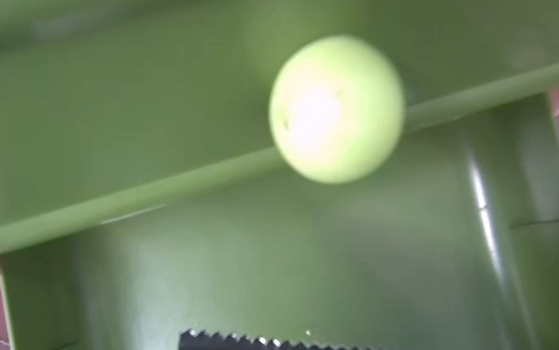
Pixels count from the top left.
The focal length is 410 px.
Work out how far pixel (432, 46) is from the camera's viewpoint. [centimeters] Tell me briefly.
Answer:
8.1 centimeters, roughly.
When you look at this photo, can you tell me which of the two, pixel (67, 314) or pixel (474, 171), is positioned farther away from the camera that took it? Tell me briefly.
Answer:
It's pixel (474, 171).
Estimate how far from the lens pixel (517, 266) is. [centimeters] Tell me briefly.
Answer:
Estimated at 17.1 centimeters.
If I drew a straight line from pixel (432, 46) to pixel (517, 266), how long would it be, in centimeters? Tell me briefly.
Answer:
About 13.1 centimeters.
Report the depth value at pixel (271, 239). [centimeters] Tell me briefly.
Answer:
Roughly 17.8 centimeters from the viewpoint.
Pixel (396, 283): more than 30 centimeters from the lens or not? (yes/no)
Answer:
no
